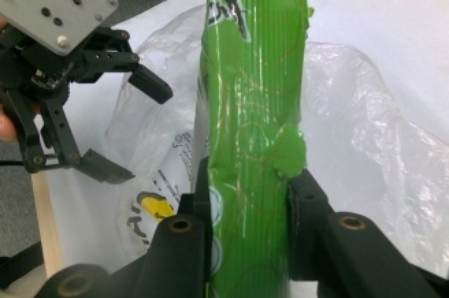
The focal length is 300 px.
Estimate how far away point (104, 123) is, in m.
0.36
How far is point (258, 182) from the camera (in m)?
0.08
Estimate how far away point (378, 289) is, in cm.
5.1
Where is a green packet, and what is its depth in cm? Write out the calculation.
Pixel: (249, 119)
Endpoints: (209, 158), (306, 161)
Span in the image = sqrt((306 - 209)**2 + (161 - 158)**2) = 97 px
Physical span ~ 2.7 cm
Distance from the camera = focal length * physical span / span in the image = 300 * 2.7 / 97 = 8.4 cm
